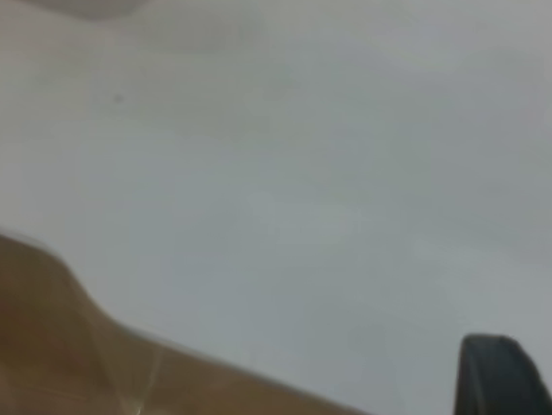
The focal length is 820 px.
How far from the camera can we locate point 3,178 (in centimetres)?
42.4

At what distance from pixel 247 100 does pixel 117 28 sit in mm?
83

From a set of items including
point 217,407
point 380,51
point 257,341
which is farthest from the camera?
point 217,407

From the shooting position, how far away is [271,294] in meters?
0.41

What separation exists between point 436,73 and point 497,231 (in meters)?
0.09

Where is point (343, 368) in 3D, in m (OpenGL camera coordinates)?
(0.033, -0.079, -0.407)

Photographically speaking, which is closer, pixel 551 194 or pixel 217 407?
pixel 551 194

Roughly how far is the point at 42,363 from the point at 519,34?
3.545ft

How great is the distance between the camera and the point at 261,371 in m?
0.41

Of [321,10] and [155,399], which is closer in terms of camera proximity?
[321,10]

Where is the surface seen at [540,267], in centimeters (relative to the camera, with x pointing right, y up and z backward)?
(13.6, -3.1, -42.7)

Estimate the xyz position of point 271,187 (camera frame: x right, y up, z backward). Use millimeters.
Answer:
(-2, 10, -431)

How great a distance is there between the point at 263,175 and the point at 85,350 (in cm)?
100.1

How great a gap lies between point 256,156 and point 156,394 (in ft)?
3.20

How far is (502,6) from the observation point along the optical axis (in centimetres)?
46.9

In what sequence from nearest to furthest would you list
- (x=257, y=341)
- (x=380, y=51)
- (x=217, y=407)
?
(x=257, y=341) < (x=380, y=51) < (x=217, y=407)

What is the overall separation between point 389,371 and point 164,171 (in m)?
0.15

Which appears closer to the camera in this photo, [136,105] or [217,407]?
[136,105]

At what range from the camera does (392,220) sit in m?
0.43

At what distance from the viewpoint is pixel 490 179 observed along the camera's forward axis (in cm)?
43.9

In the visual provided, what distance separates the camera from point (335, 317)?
414 mm

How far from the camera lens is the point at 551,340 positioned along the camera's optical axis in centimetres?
41.7

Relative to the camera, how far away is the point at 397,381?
40.7 cm
